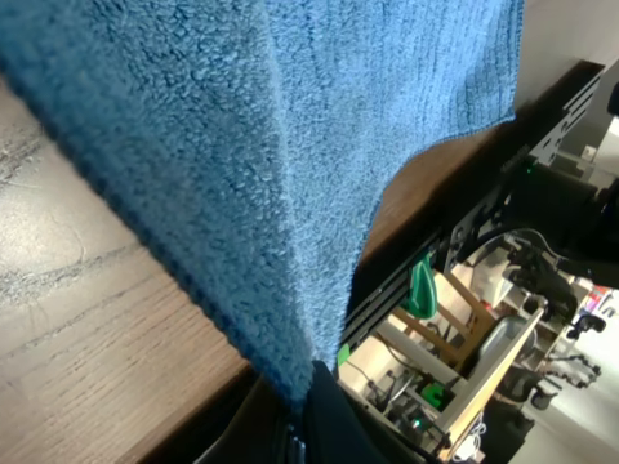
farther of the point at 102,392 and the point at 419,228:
point at 419,228
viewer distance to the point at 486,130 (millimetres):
351
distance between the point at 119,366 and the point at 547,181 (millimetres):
339
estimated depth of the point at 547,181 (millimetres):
347
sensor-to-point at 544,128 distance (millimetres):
382
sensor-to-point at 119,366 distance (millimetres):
179
